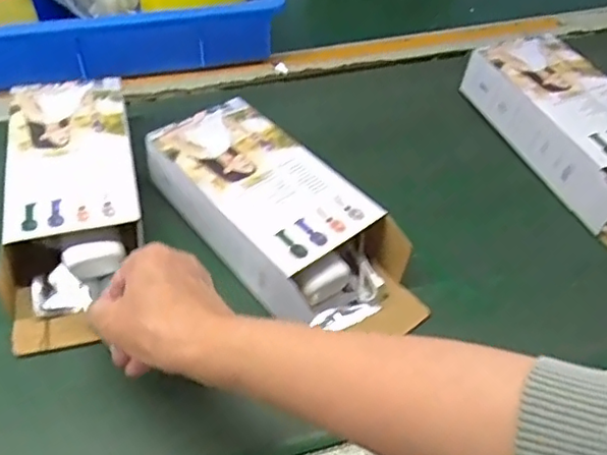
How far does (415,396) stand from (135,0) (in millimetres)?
631

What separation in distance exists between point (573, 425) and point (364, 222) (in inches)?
9.70

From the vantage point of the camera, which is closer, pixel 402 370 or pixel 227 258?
pixel 402 370

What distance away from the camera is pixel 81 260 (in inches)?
17.94

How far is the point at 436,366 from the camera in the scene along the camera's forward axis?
0.895 ft

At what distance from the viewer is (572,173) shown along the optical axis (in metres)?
0.538

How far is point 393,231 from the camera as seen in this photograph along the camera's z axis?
1.534 ft

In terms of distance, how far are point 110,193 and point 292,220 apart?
0.142m

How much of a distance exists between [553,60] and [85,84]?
0.451 m

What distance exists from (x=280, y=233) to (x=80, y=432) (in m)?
0.213

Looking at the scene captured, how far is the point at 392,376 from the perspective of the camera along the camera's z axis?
276 mm

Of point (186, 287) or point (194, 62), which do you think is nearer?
point (186, 287)

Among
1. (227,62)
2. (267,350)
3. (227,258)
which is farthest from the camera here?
(227,62)

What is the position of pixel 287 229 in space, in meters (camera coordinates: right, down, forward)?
(-0.012, 0.001, 0.455)

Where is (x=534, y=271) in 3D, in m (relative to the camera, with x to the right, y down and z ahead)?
(0.185, 0.035, 0.500)

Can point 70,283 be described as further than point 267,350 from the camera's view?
Yes

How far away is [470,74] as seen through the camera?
638 millimetres

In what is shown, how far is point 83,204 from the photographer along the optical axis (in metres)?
0.462

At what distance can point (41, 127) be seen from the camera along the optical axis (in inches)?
20.41

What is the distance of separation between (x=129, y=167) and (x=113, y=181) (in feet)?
0.066

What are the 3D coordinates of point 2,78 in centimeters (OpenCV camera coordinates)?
(-30.3, -15.0, 61.3)

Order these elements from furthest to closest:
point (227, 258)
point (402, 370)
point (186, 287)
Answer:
point (227, 258), point (186, 287), point (402, 370)

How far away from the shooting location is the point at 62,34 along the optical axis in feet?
1.971
